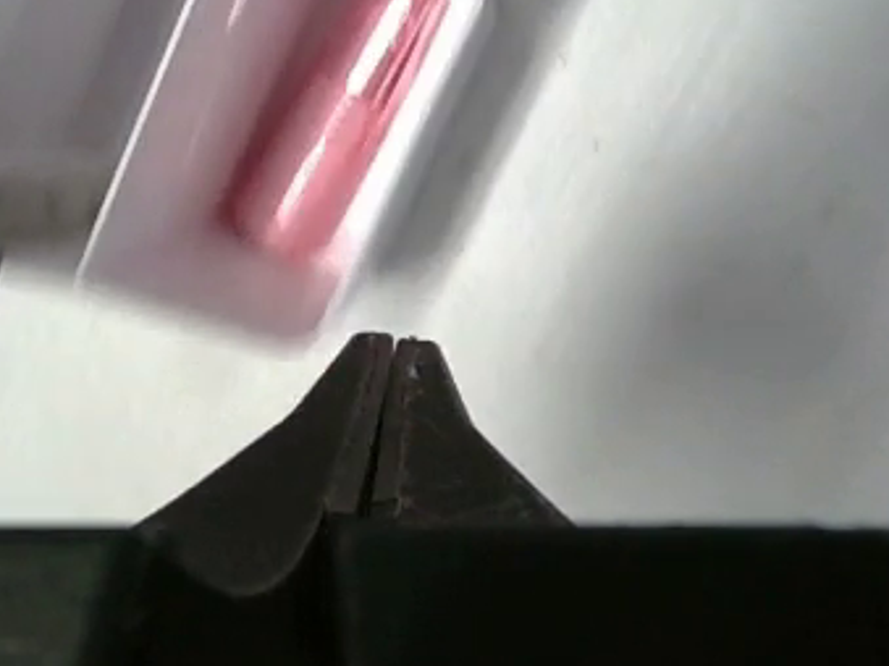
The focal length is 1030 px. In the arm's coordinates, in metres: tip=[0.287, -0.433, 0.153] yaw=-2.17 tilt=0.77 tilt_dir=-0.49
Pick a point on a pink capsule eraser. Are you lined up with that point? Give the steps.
Pink capsule eraser: at (334, 108)
Where the gripper would land if lowered vertically: (469, 245)
Error right in the picture ≈ -0.035 m
Error up in the picture ≈ 0.037 m
Picture right, in the arm's axes = (cos(yaw), sin(yaw)) = (cos(-2.17), sin(-2.17)) = (-0.564, -0.826)
Picture up, in the arm's axes = (-sin(yaw), cos(yaw)) = (0.826, -0.564)
Move = error right × picture right + error up × picture up = -0.035 × (-0.564, -0.826) + 0.037 × (0.826, -0.564) = (0.050, 0.008) m
Goal = tip + move = (0.287, -0.433) + (0.050, 0.008) = (0.337, -0.425) m
Length of the move = √(0.050² + 0.008²) = 0.051 m
Lined up (within 0.02 m)? 0.051 ≥ 0.02, so no
